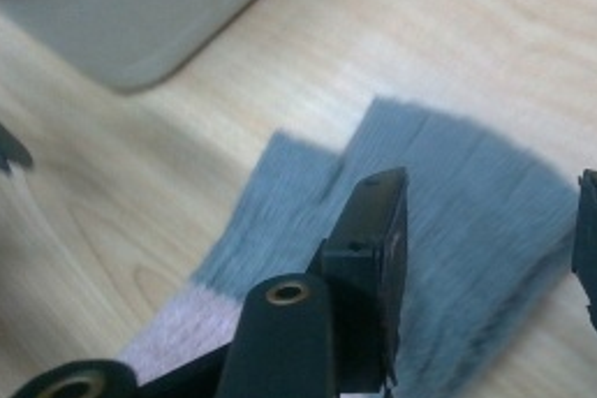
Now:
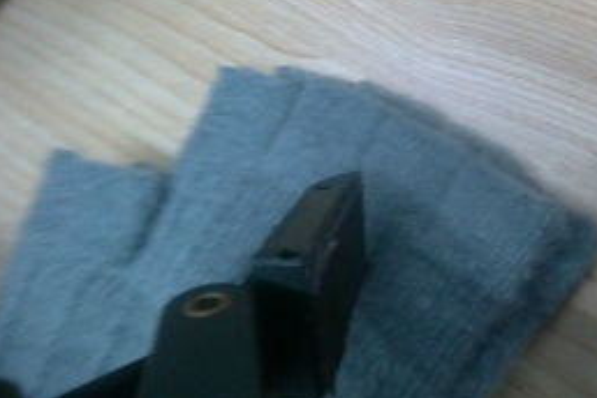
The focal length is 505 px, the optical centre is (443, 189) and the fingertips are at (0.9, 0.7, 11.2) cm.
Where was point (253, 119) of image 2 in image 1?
[397, 129]
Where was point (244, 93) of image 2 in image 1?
[391, 113]
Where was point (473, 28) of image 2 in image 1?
[531, 92]
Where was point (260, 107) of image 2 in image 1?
[401, 122]
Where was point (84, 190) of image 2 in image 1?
[294, 157]
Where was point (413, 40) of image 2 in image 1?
[494, 95]
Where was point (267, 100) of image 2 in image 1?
[406, 118]
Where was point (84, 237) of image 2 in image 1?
[292, 186]
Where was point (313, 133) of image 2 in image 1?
[436, 141]
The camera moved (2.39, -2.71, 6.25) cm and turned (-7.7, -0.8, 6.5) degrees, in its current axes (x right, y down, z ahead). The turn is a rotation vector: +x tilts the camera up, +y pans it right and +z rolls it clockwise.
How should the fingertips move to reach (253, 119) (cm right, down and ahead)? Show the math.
In image 1: (397, 129)
Lens distortion: small
With the camera's turn undone = (397, 129) rotated by (7.7, 0.8, -6.5) degrees = (392, 64)
Parallax in x = 392 - 253 = 139 px
Pixels from centre = 392 - 443 = -51 px
Depth = (focal length * move right - pixels from centre * move ahead) / parallax = (505 * 2.39 - (-51) * 6.25) / 139 = (1206.95 - (-318.75)) / 139 = 1525.7 / 139 = 11.0 cm
Right of the camera = (x - centre x) * depth / focal length = (253 - 443) * 11.0 / 505 = -4.1 cm
Down from the camera = (y - centre y) * depth / focal length = (119 - 189) * 11.0 / 505 = -1.5 cm
From the fingertips = (right, down, depth) - fingertips = (-4.1, -1.5, 11.0) - (0.9, 0.7, 11.2) = (-5.0, -2.2, -0.2) cm
If I closed now, would that point be between the fingertips? no
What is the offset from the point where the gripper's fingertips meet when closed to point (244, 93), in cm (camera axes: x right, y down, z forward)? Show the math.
In image 1: (391, 113)
Lens distortion: small
With the camera's turn undone = (391, 113) rotated by (7.7, 0.8, -6.5) degrees = (384, 48)
Parallax in x = 384 - 244 = 140 px
Pixels from centre = 384 - 443 = -59 px
Depth = (focal length * move right - pixels from centre * move ahead) / parallax = (505 * 2.39 - (-59) * 6.25) / 140 = (1206.95 - (-368.75)) / 140 = 1575.7 / 140 = 11.3 cm
Right of the camera = (x - centre x) * depth / focal length = (244 - 443) * 11.3 / 505 = -4.5 cm
Down from the camera = (y - centre y) * depth / focal length = (93 - 189) * 11.3 / 505 = -2.1 cm
From the fingertips = (right, down, depth) - fingertips = (-4.5, -2.1, 11.3) - (0.9, 0.7, 11.2) = (-5.4, -2.8, 0.1) cm
If I closed now, would that point be between the fingertips? no
